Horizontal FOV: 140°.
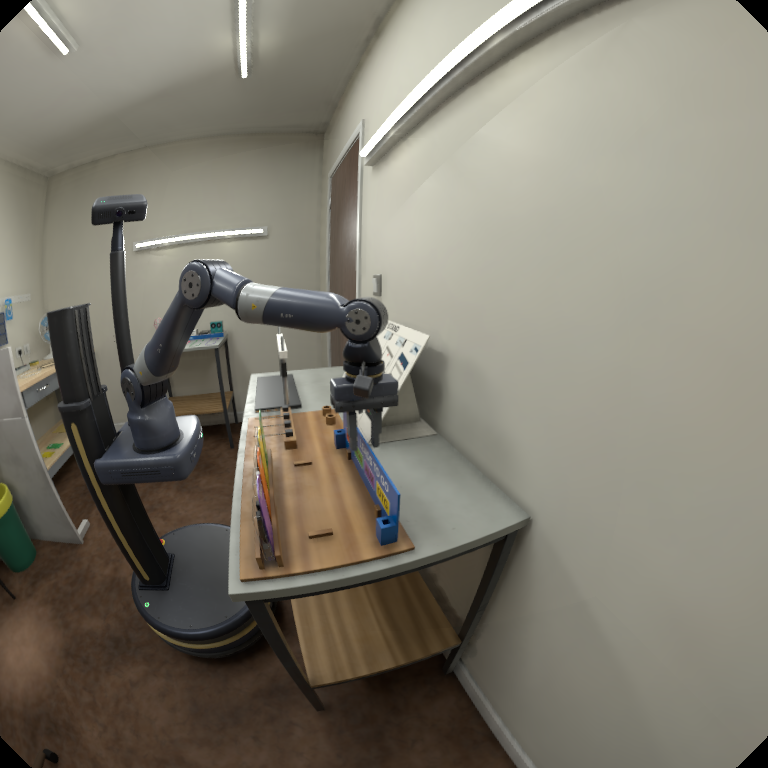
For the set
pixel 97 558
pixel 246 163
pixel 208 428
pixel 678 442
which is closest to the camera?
pixel 678 442

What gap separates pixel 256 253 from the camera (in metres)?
2.29

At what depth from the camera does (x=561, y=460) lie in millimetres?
441

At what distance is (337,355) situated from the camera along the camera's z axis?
2078mm

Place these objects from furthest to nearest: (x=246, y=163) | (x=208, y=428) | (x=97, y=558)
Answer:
(x=208, y=428)
(x=246, y=163)
(x=97, y=558)

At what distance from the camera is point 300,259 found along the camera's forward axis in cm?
243.9

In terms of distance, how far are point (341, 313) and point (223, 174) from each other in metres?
2.55

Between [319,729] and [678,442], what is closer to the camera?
[678,442]

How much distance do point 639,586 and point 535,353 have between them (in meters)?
0.41

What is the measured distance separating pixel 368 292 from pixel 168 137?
2.39 m

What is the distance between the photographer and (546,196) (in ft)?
1.29

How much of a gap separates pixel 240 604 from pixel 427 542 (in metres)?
0.80

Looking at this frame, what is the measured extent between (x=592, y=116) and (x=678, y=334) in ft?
1.08

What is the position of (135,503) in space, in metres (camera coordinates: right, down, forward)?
(-0.805, 0.387, 0.742)

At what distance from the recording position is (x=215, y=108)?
1385 millimetres

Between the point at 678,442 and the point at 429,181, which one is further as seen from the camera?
the point at 429,181

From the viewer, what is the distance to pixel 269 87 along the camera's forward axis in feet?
4.22

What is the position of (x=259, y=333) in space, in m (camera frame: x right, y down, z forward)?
(-1.062, -0.431, 2.514)

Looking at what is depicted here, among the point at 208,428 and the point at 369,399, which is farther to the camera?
the point at 208,428

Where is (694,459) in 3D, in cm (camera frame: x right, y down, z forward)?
(35.7, 8.7, 22.7)

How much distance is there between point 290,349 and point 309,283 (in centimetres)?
59.6

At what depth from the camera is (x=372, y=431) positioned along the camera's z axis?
0.57 metres

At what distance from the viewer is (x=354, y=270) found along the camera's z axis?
1.50m
